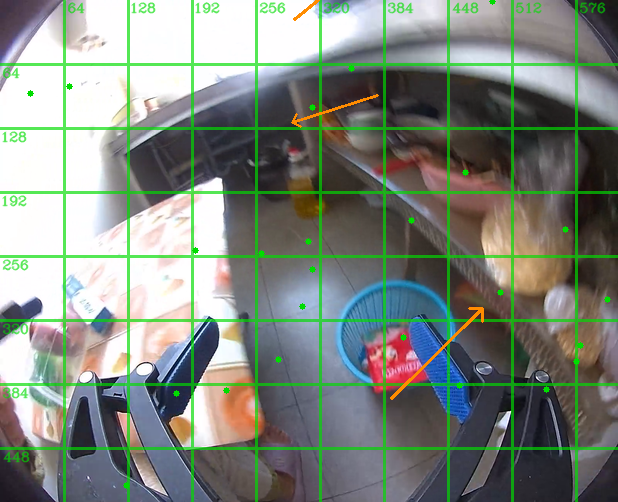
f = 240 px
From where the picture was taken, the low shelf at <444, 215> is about 435 millimeters away.
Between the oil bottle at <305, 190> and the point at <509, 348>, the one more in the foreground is the point at <509, 348>.
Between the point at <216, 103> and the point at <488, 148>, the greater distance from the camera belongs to the point at <216, 103>.
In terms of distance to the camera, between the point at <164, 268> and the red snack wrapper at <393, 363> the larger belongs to the red snack wrapper at <393, 363>.
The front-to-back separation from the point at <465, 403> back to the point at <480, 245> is 305 millimeters.
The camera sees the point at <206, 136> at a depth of 1255 millimeters.
